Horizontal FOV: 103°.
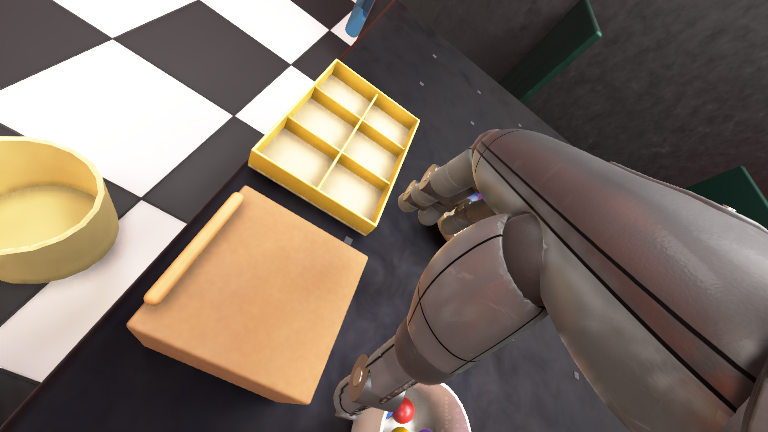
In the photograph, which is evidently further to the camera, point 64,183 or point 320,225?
point 64,183

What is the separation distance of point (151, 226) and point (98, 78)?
60.3 centimetres

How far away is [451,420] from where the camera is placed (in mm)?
334

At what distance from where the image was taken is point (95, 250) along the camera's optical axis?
814mm

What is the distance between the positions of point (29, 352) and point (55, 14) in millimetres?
1176

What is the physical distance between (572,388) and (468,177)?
1.741ft

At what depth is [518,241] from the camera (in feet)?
0.27

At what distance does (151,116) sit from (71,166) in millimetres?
385

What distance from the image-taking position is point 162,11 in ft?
4.42

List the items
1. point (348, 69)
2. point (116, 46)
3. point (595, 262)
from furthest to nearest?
point (116, 46), point (348, 69), point (595, 262)

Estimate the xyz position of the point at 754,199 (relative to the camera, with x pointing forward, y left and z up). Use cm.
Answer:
(120.2, -145.4, 6.5)

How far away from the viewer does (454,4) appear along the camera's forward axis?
4.599 ft

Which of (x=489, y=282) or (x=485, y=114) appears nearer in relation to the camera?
(x=489, y=282)

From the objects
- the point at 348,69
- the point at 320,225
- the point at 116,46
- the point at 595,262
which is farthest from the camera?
the point at 116,46

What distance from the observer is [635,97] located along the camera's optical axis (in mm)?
1461

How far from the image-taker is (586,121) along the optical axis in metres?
1.61

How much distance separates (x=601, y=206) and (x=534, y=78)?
1.39 m

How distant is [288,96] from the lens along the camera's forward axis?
148.9 cm

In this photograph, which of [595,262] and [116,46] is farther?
[116,46]

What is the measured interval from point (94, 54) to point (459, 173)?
1.56 m

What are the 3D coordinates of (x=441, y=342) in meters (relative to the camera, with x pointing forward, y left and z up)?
(0.098, -0.018, -0.040)

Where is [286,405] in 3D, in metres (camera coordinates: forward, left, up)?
(0.299, 0.095, -0.185)

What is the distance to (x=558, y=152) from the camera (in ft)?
0.31
